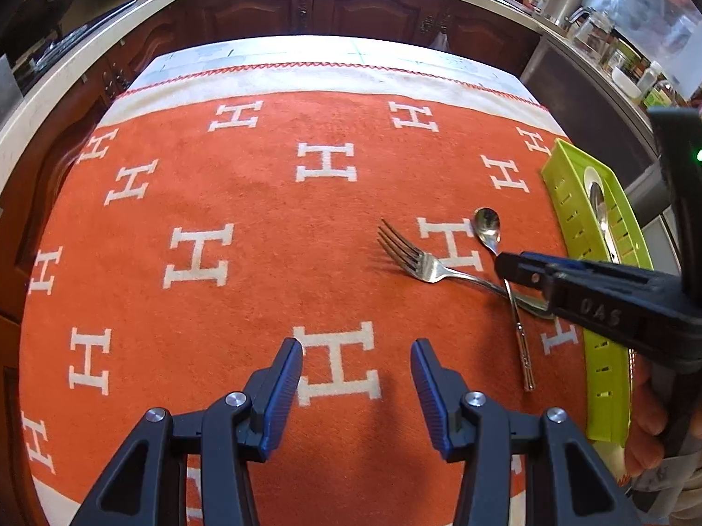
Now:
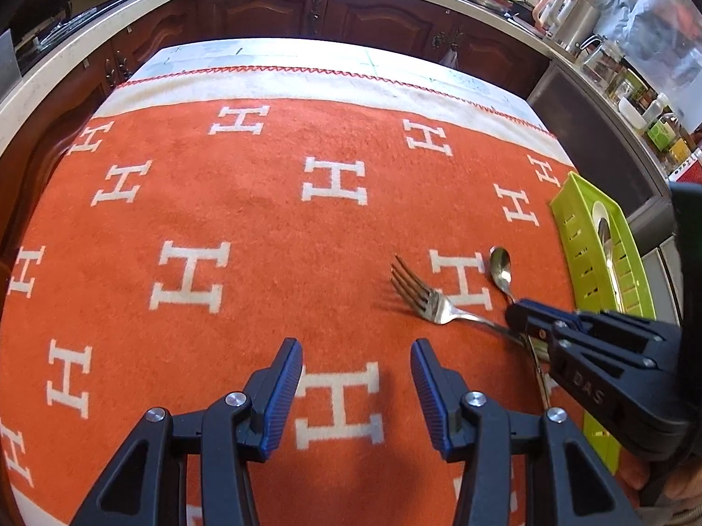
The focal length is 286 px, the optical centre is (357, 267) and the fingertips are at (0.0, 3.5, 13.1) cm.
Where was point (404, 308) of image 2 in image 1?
[394, 268]
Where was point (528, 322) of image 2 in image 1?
[519, 268]
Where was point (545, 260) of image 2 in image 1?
[536, 224]
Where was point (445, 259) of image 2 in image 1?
[433, 226]
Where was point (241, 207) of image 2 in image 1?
[241, 192]
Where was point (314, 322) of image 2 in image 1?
[310, 287]
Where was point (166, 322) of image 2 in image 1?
[178, 298]
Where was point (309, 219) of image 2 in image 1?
[303, 197]
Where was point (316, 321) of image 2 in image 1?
[313, 287]
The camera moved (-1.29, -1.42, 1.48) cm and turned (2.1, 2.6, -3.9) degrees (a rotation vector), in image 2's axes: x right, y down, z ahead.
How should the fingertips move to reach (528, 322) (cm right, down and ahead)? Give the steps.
Match in image 1: (519, 268)
Lens distortion: too large to triangulate
Depth ~ 15.4 cm
Right of the camera ~ 10.8 cm
Down from the camera ~ 3.4 cm
Offset = (right, down, depth) - fingertips = (10.8, 3.4, 15.4) - (0.0, 3.5, 13.1) = (10.8, -0.1, 2.3) cm
Between the fingers? no
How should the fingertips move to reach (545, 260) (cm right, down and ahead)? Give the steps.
Match in image 1: (536, 224)
Lens distortion: too large to triangulate
Depth ~ 22.1 cm
Right of the camera ~ 17.3 cm
Down from the camera ~ -0.7 cm
Offset = (right, down, depth) - fingertips = (17.3, -0.7, 22.1) - (0.0, 3.5, 13.1) = (17.3, -4.2, 9.0) cm
Between the fingers? no
